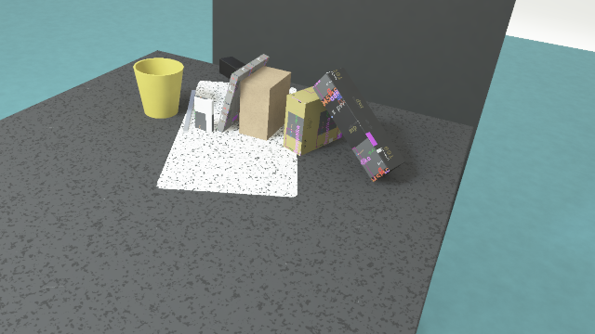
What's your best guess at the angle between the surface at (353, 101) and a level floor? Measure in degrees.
~37 degrees
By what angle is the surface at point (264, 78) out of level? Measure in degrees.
~0 degrees
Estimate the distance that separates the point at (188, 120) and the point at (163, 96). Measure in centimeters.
~6 cm
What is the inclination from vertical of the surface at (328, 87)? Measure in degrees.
~1 degree
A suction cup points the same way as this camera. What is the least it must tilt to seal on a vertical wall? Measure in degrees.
~31 degrees
